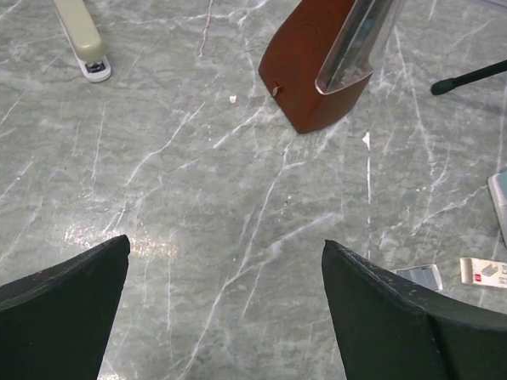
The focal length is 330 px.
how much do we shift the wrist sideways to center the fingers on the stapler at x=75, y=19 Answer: Should be 16.0 centimeters left.
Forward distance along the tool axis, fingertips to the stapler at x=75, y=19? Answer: The stapler at x=75, y=19 is 27.0 centimeters ahead.
